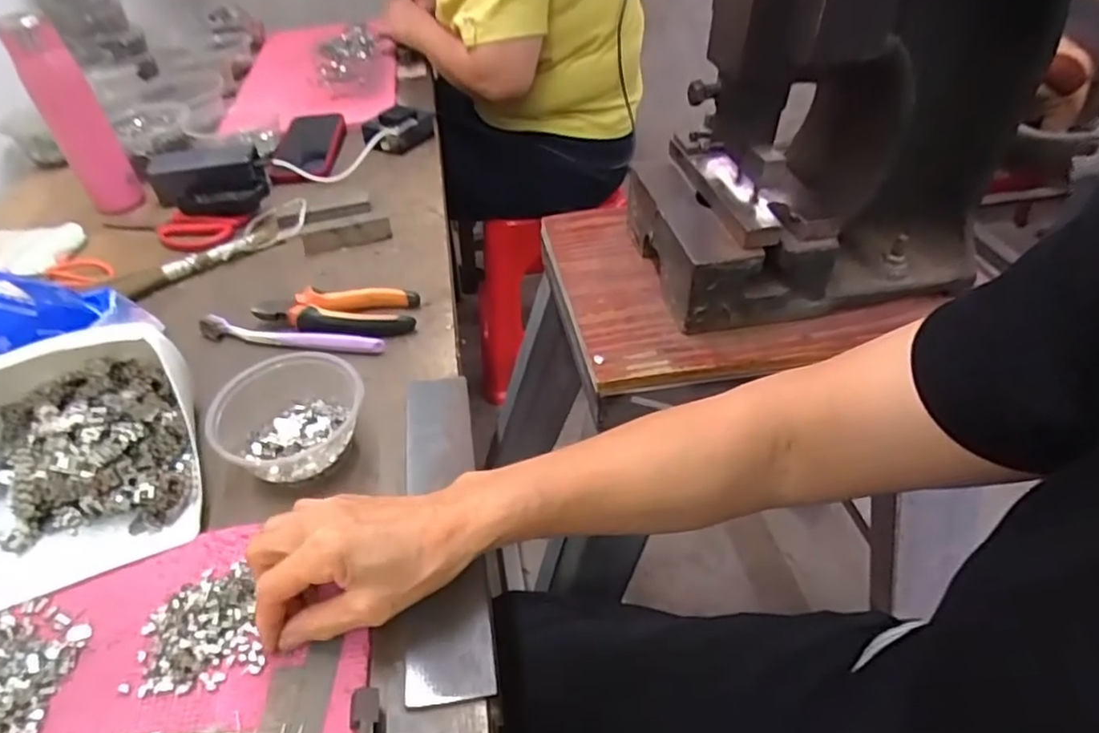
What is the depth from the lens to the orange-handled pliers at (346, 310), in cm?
57.4
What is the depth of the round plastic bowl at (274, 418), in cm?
45.6
